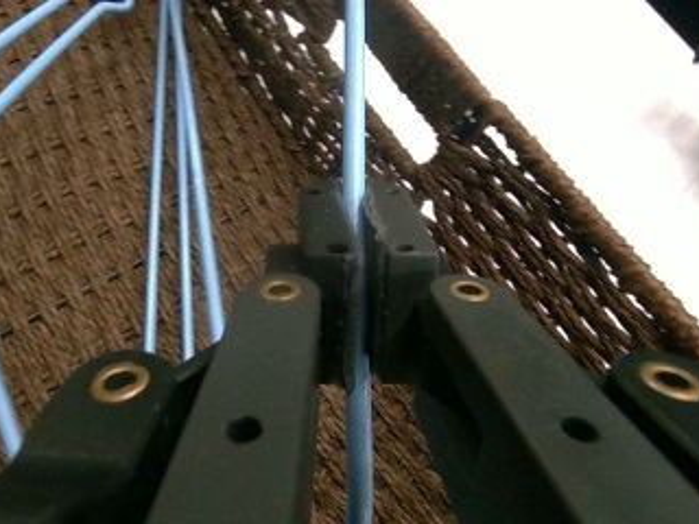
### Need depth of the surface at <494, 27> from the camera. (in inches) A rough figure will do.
17 in

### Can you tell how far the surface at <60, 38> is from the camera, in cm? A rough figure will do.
22 cm

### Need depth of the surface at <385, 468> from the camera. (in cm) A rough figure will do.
22 cm

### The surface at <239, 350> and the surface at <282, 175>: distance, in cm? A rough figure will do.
21 cm

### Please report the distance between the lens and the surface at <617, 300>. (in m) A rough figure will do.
0.18 m

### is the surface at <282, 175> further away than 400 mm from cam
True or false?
False

